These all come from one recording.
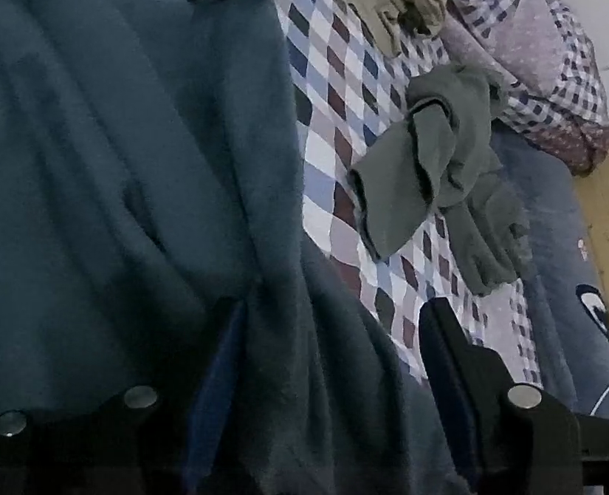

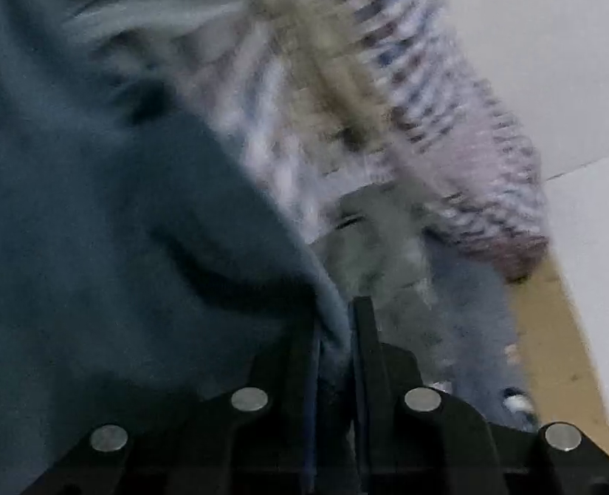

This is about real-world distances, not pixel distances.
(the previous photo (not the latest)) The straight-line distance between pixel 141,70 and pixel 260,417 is eleven centimetres.
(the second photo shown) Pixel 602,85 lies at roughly one hundred twenty-eight centimetres from the camera.
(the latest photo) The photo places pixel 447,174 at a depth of ninety-seven centimetres.
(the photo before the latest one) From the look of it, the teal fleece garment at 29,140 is ten centimetres from the camera.
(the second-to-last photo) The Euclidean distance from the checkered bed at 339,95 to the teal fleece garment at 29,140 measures twenty-seven centimetres.
